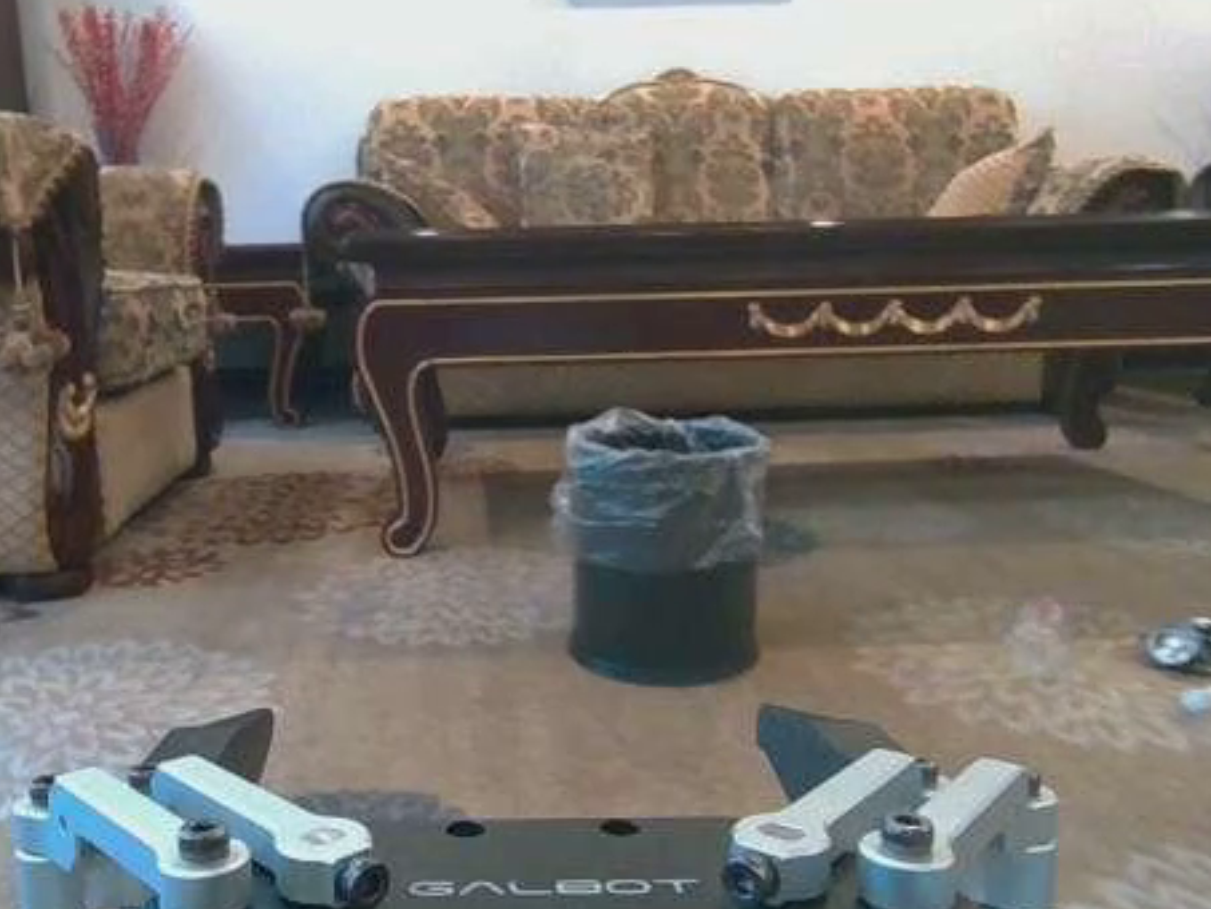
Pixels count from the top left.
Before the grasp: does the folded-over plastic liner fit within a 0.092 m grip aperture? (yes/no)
No
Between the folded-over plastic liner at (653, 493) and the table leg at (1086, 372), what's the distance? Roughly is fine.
Roughly 1.7 m
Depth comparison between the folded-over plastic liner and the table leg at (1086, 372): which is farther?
The table leg
